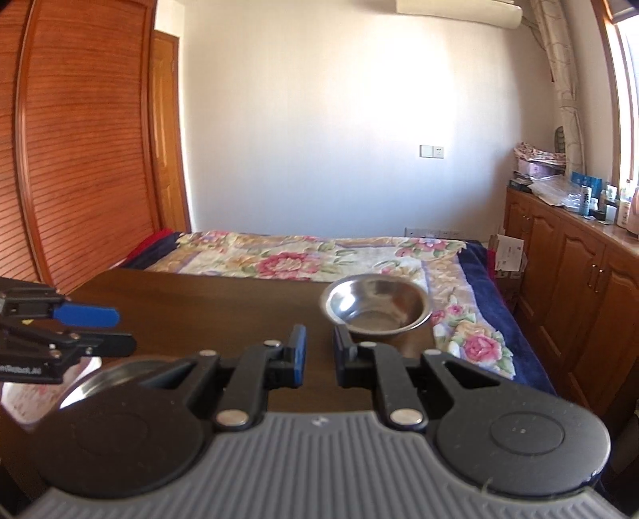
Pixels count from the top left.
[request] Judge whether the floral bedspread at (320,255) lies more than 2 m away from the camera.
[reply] Nope.
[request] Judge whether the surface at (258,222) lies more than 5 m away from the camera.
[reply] Nope.
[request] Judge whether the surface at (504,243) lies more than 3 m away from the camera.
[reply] Nope.
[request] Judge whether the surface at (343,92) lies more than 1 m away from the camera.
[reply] Yep.
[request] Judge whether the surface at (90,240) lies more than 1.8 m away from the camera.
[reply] Nope.
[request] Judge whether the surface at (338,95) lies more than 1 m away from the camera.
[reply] Yep.
